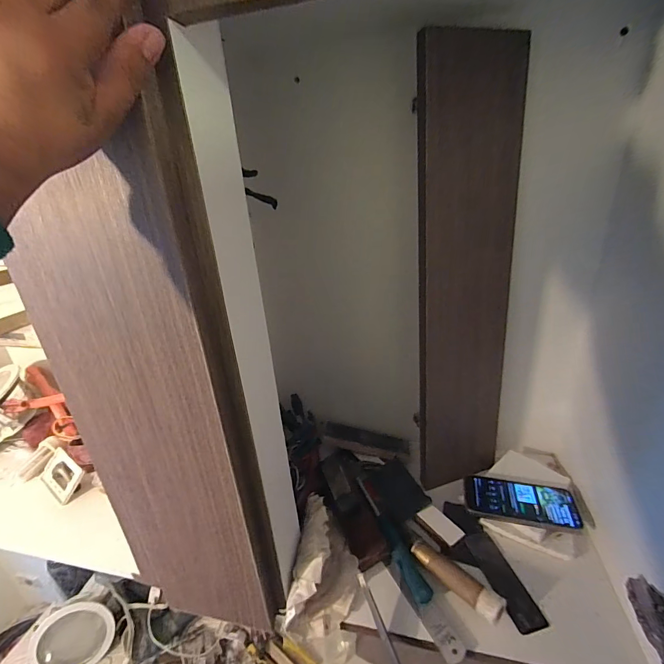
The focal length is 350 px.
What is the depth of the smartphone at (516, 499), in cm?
57.7
